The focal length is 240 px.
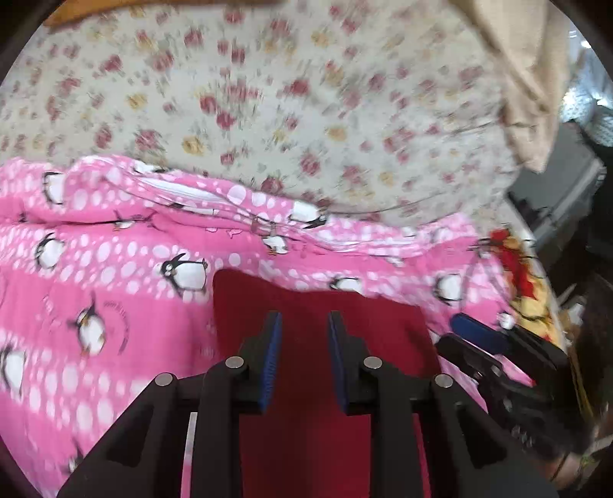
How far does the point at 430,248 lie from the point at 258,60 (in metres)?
0.373

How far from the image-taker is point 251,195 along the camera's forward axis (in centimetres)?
23.6

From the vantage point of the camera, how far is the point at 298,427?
5.15 inches

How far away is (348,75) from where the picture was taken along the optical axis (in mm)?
242

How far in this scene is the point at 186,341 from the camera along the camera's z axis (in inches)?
6.69

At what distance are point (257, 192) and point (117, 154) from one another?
174 millimetres

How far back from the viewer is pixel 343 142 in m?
0.279

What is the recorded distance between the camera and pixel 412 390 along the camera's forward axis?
74mm

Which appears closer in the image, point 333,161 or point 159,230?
point 159,230

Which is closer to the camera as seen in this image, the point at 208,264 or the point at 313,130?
the point at 208,264

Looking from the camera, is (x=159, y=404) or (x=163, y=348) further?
(x=163, y=348)

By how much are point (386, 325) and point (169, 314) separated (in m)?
0.200

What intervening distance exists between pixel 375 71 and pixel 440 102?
150 millimetres

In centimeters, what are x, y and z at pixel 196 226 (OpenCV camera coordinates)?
(-12.1, -3.3, 23.8)

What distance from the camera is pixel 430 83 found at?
272 millimetres

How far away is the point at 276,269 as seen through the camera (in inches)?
9.93

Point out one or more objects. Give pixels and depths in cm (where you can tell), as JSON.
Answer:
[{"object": "dark red garment", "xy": [314, 330], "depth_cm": 19.0}, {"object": "pink penguin-print blanket", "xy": [100, 276]}, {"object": "floral bedsheet", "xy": [268, 96], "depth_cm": 23.4}]

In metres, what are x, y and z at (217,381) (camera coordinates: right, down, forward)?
(-0.031, 0.043, 0.069)
